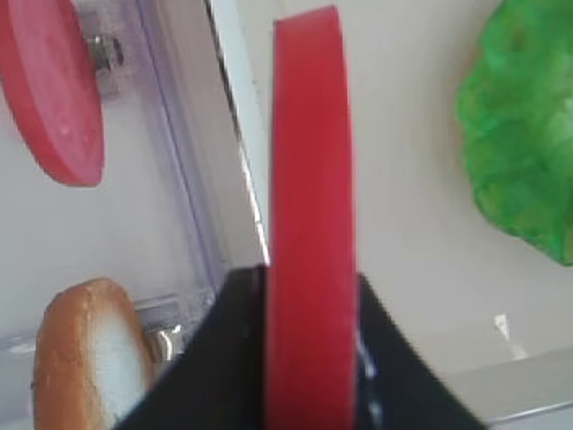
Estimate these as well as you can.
1. I'm checking: the surface at (245, 296) further than 49mm from the camera? True or false?
True.
2. The tray at (244, 93) — depth in millimeters?
284
3. Is the surface at (424, 391) less than 140mm out from the lens? True or false?
True.
4. What's the straight distance from the tray at (244, 93) over to the surface at (518, 13) in millimeters?
100
